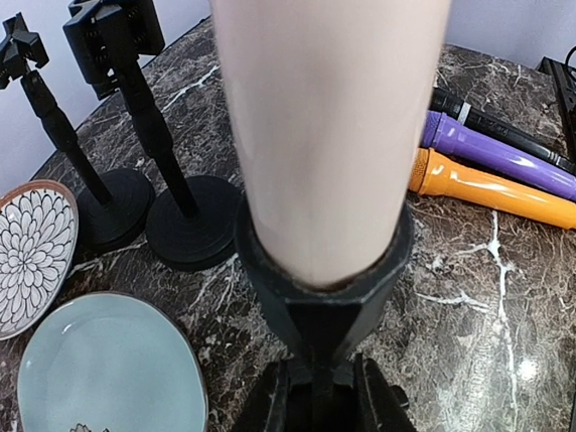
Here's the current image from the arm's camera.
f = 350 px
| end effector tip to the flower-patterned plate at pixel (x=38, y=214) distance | 42cm |
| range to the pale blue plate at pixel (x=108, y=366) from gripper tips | 25cm |
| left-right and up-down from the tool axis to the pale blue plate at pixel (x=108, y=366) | Left by 18cm, down by 15cm |
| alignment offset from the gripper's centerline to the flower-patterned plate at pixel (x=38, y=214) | Left by 35cm, down by 8cm |
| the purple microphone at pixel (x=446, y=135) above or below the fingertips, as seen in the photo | Above |
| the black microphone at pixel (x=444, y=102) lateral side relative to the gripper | Right |
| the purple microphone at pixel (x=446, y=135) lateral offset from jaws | Right by 14cm |
